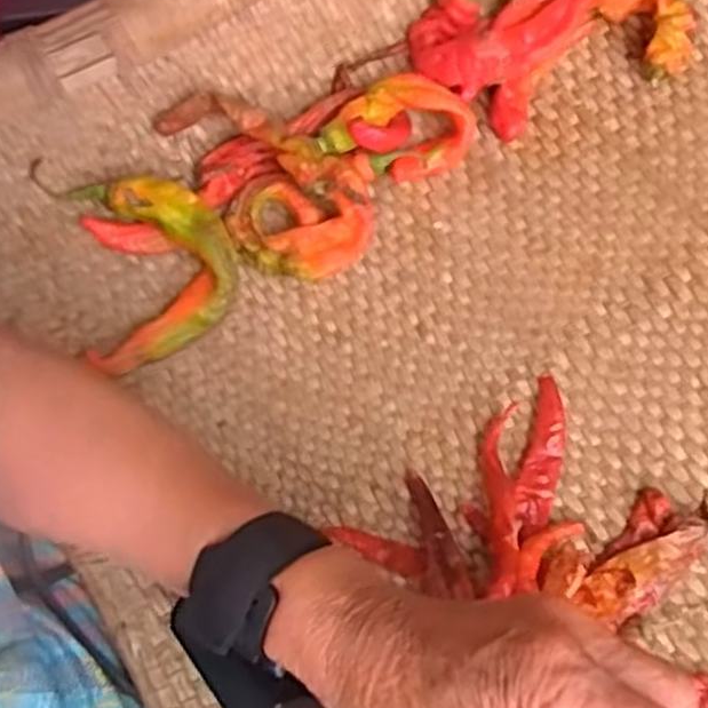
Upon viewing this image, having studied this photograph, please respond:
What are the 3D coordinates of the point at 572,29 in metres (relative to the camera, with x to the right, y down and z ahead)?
(0.133, -0.198, 0.521)

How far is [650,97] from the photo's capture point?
21.08 inches

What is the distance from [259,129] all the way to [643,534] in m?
0.299

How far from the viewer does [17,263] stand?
1.628 feet

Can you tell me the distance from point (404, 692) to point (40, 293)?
31.8 centimetres

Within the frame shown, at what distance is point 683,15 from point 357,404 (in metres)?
0.315

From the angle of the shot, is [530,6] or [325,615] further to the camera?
[530,6]

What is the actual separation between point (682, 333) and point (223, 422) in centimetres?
25.4

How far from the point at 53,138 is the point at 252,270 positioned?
0.445ft

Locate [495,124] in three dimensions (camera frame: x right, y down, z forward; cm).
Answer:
(8.7, -14.0, 52.5)

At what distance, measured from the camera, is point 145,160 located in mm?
518

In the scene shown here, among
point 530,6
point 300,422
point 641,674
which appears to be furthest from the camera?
point 530,6

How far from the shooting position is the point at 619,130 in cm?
52.8

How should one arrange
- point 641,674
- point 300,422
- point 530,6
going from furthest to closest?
point 530,6
point 300,422
point 641,674

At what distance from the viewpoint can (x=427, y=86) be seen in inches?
20.06

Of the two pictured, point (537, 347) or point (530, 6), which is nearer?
point (537, 347)

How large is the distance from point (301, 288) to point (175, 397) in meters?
0.094

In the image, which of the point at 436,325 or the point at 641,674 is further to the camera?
the point at 436,325

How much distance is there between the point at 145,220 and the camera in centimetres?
49.0

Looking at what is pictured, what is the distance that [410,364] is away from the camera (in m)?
0.484

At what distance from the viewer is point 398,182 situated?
1.703 ft

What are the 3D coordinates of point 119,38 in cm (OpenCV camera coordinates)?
(-13.2, -17.7, 48.6)

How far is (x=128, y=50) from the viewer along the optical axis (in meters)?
0.492
